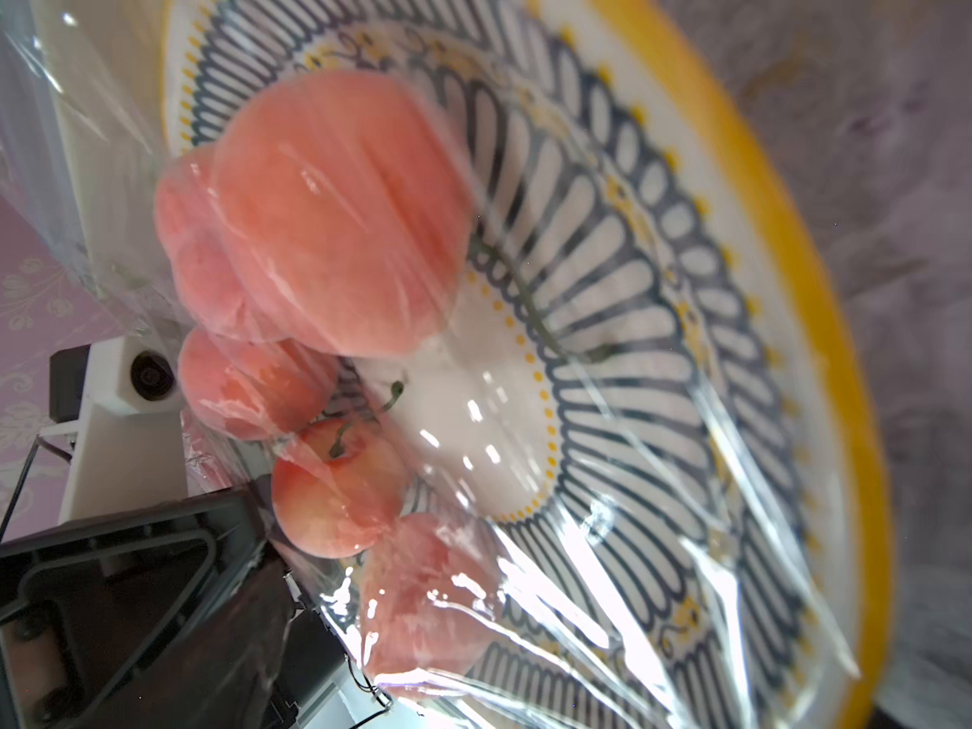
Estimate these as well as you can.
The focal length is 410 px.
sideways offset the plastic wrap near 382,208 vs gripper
0.018 m to the left, more or less.
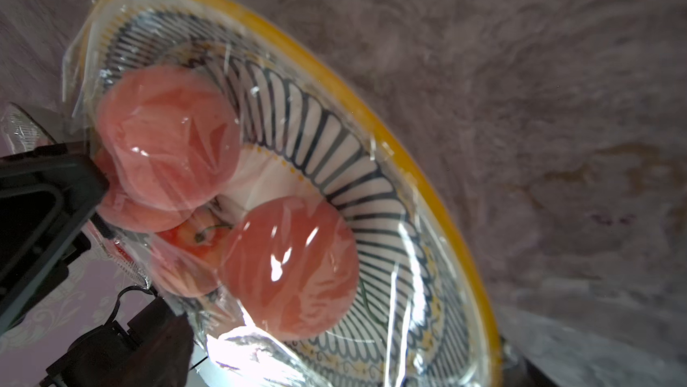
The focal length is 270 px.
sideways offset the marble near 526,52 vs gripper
0.046 m to the right, more or less.
